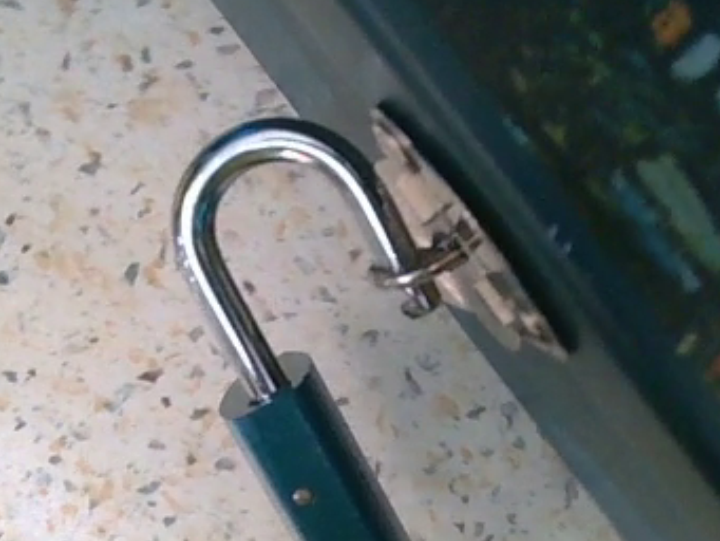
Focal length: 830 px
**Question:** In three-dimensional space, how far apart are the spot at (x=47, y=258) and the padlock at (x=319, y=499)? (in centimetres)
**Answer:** 6.6 cm.

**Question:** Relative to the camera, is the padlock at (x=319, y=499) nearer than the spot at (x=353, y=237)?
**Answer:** Yes.

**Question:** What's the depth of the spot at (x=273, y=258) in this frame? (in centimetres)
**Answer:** 12.5 cm.

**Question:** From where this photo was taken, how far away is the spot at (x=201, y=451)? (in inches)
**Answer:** 4.8 in.

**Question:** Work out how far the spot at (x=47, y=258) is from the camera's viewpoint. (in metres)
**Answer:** 0.125 m.

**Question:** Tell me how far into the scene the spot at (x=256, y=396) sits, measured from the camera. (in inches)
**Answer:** 3.2 in.

